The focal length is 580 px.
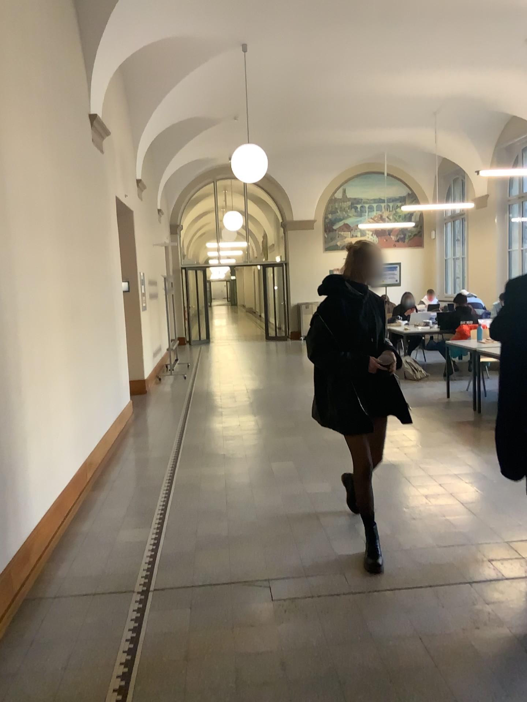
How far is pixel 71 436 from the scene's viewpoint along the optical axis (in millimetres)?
4230

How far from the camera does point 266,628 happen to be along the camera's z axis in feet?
8.59

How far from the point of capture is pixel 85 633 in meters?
2.63

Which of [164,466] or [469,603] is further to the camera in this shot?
[164,466]

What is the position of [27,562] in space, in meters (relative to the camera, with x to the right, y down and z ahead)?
(-1.18, 1.10, 2.95)

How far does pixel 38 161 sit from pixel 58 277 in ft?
2.53

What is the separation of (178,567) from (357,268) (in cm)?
194

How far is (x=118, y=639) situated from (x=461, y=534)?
6.65 ft

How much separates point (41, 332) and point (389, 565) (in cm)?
243

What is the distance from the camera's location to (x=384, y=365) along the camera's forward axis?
3.35m

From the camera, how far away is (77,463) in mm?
4379

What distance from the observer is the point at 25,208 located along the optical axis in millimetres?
3371

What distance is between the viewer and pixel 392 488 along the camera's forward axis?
4.24 m

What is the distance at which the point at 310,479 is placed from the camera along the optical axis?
14.9ft

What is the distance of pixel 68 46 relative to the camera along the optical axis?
459 cm

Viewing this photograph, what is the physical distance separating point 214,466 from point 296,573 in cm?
191

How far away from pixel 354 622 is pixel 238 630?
0.52 metres

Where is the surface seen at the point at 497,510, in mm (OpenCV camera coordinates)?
(1524, 1085, 3797)

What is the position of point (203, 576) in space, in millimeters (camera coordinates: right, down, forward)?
(-314, 1235, 3100)
